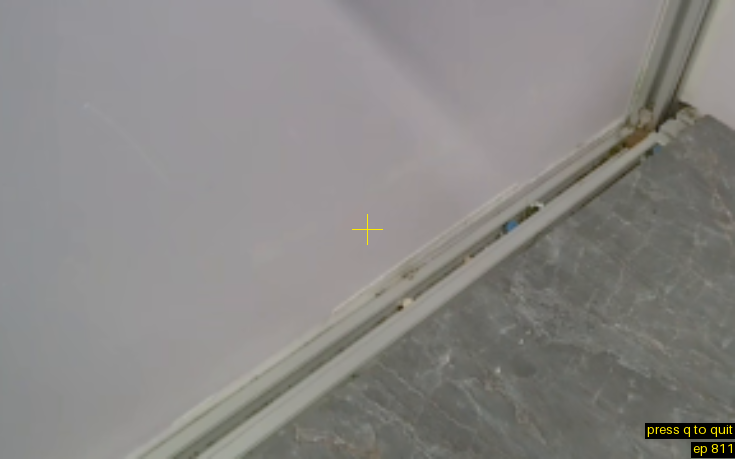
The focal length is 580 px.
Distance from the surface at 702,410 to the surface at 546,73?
9.3 inches
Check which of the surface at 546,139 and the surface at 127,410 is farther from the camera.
the surface at 546,139
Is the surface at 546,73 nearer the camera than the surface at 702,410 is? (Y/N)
N
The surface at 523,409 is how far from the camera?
11.5 inches
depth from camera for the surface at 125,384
12.1 inches
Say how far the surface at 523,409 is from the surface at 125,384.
7.6 inches
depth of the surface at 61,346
10.9 inches
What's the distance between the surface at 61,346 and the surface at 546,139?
13.2 inches
